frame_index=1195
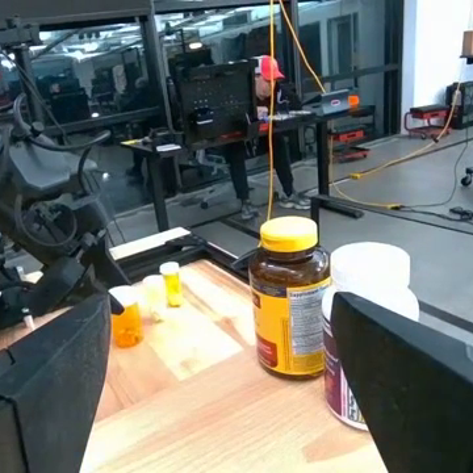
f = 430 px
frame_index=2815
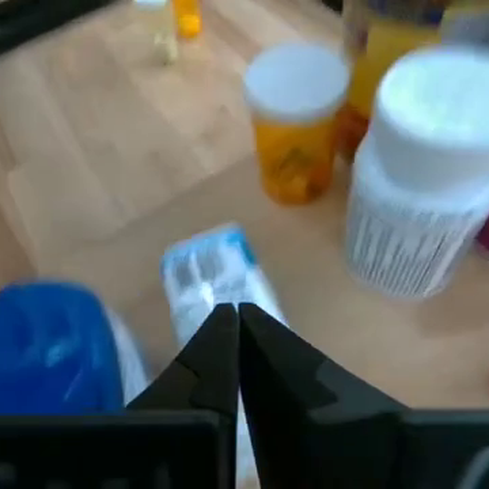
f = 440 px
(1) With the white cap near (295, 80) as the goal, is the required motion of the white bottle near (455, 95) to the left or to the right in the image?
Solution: left
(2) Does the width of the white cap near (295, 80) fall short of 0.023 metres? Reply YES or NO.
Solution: NO
